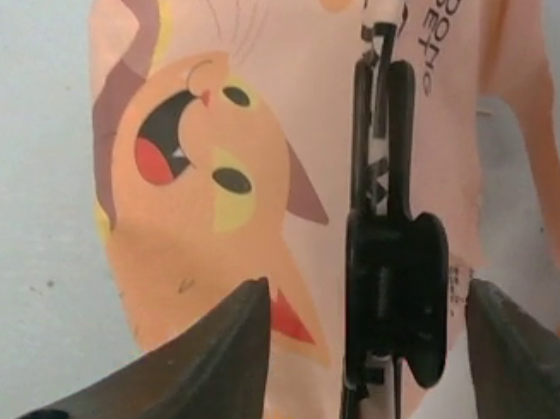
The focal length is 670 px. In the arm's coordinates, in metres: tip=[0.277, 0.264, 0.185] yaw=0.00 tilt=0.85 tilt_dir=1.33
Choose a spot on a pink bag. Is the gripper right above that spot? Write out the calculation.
Pink bag: at (226, 9)
Spot straight below the gripper: (368, 293)
Gap right in the image ≈ -0.028 m
Gap up in the image ≈ 0.073 m
Image right, in the arm's axes = (cos(yaw), sin(yaw)) = (cos(0.00), sin(0.00)) = (1.000, 0.000)
Image up, in the arm's axes = (-sin(yaw), cos(yaw)) = (0.000, 1.000)
Move = gap right × image right + gap up × image up = -0.028 × (1.000, 0.000) + 0.073 × (0.000, 1.000) = (-0.028, 0.073) m
New position = tip + move = (0.277, 0.264) + (-0.028, 0.073) = (0.249, 0.337) m
Length of the move = √((-0.028)² + 0.073²) = 0.078 m
Lined up (within 0.02 m)? 0.078 ≥ 0.02, so no
